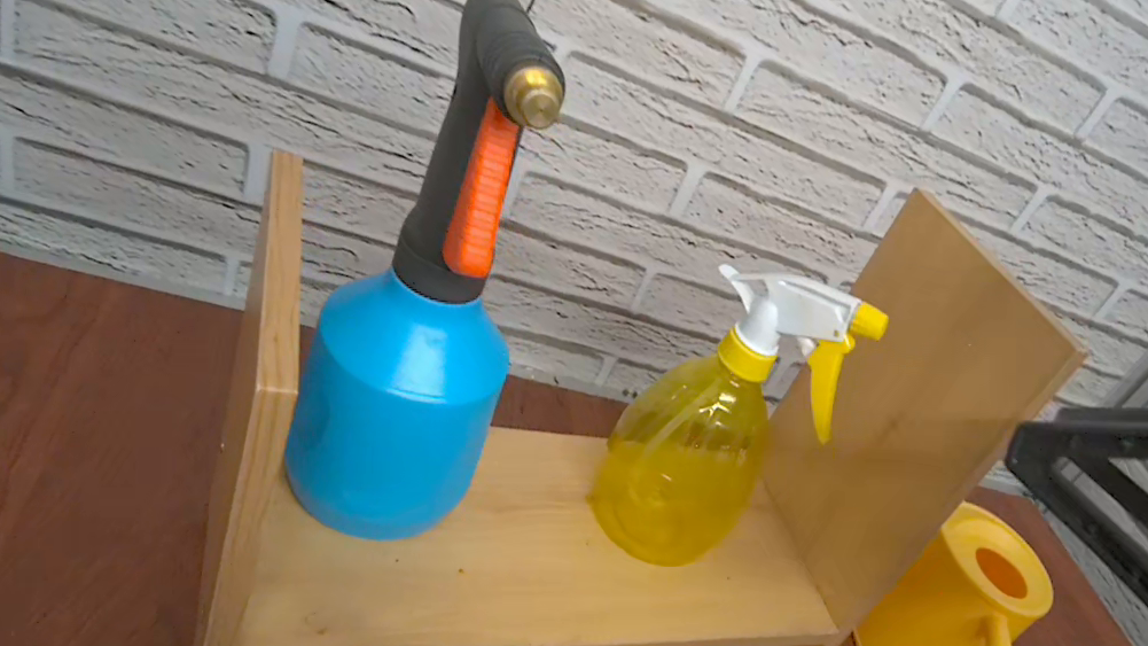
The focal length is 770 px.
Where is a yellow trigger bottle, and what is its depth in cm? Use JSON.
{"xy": [681, 468], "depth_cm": 42.9}
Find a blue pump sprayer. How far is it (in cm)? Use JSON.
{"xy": [406, 368], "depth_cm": 33.6}
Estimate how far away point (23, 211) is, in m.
0.55
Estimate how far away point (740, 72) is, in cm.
58.3
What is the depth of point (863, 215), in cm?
68.0
